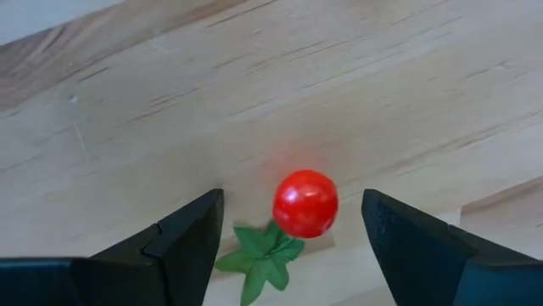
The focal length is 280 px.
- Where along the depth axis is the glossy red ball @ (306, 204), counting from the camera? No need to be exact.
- 10 centimetres
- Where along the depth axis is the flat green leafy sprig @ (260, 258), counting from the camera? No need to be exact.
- 12 centimetres
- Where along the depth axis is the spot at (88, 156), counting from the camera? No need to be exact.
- 9 centimetres
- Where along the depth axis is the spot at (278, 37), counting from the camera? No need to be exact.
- 9 centimetres
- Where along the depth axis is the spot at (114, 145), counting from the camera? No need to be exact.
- 9 centimetres
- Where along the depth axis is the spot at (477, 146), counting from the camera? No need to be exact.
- 13 centimetres
